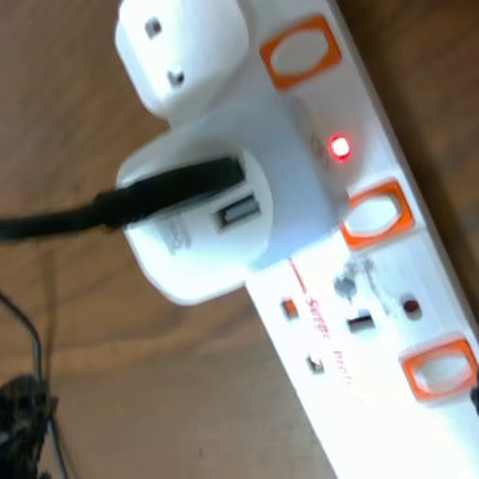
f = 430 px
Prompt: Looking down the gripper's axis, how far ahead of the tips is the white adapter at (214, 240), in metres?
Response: 0.034 m

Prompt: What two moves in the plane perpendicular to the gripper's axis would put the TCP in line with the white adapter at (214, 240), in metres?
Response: 0.008 m to the left / 0.022 m up

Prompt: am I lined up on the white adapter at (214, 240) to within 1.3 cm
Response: no

